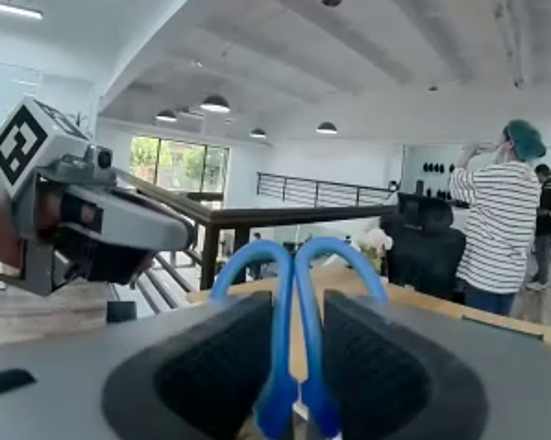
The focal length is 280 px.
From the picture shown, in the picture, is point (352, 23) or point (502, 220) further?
point (352, 23)

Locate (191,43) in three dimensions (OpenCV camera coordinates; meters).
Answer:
(-1.664, -3.250, 4.486)

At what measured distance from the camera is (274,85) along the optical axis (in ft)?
19.64

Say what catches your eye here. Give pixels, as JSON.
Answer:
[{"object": "blue-handled scissors", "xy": [296, 326]}]

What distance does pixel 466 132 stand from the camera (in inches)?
201.97

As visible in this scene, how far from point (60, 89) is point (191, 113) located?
3397 millimetres

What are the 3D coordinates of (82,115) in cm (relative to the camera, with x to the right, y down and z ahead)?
(-348.3, -169.1, 422.2)

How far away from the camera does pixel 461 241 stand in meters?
1.24

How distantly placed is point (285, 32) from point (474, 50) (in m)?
3.38

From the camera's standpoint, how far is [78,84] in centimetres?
411.9

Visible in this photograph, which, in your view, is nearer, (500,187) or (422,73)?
(500,187)

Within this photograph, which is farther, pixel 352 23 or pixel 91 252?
pixel 352 23

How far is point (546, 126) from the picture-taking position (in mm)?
3864

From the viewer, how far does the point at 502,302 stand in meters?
1.26

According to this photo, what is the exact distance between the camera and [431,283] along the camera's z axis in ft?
4.72

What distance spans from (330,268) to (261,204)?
662.0 centimetres

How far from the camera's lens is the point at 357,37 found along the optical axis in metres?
4.07

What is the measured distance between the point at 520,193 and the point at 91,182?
5.445 ft
